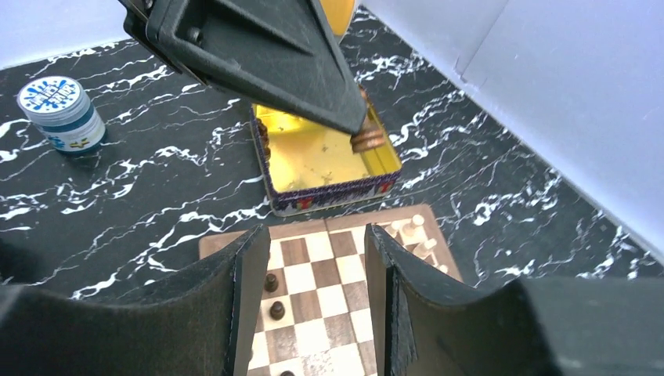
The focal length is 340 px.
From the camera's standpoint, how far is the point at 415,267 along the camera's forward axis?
0.092 meters

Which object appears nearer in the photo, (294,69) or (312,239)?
(294,69)

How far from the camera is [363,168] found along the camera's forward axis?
485 millimetres

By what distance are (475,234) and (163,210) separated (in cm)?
40.7

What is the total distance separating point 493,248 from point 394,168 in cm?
17.4

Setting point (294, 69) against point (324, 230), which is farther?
point (324, 230)

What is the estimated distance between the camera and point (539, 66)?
0.526 metres

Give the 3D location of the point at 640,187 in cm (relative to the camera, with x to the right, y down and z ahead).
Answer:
(45.2, -0.6, 49.2)

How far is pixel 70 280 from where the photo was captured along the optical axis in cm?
35.1

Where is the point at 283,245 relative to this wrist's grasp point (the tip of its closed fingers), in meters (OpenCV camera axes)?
(-0.048, 0.043, 0.234)

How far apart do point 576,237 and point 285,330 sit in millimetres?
437

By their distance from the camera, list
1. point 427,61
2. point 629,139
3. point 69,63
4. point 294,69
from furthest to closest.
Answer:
point 427,61, point 69,63, point 629,139, point 294,69

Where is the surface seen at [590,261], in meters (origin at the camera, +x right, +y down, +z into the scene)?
(0.363, 0.098, 0.472)

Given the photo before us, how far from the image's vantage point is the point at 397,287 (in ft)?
0.262

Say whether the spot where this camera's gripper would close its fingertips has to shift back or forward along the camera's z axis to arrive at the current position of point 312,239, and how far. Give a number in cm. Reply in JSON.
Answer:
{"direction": "forward", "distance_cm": 24.4}

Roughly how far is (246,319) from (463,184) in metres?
0.461

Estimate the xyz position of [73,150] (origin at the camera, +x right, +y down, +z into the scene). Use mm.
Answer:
(-325, -51, 422)

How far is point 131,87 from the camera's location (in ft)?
1.647

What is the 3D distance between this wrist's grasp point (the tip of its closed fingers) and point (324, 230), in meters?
0.254

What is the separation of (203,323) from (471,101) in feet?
2.102

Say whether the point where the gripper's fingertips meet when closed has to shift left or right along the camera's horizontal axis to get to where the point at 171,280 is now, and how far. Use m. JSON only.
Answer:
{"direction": "left", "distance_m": 0.032}

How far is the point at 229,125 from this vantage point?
493 millimetres

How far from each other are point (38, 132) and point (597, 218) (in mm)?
802

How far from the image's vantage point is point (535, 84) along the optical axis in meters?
0.541

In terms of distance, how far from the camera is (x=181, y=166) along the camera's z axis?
0.446 meters

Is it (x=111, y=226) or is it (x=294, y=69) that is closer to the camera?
(x=294, y=69)

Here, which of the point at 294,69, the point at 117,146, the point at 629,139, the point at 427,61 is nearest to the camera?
the point at 294,69
